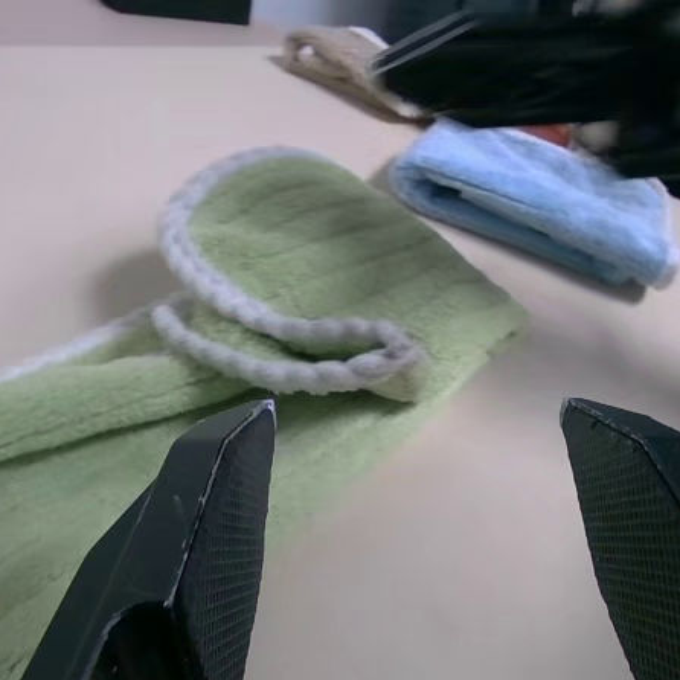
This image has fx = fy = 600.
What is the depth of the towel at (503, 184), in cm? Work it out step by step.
Real size: about 17.3 cm
Endpoints: (409, 150), (678, 249)
Size in the image = sqrt((678 - 409)^2 + (249 - 150)^2) = 287 px
Distance from the camera = focal length * real size / size in the image = 600 * 17.3 / 287 = 36.2 cm
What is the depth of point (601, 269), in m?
0.365
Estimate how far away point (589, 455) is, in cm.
9.5
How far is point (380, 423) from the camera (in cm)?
20.5
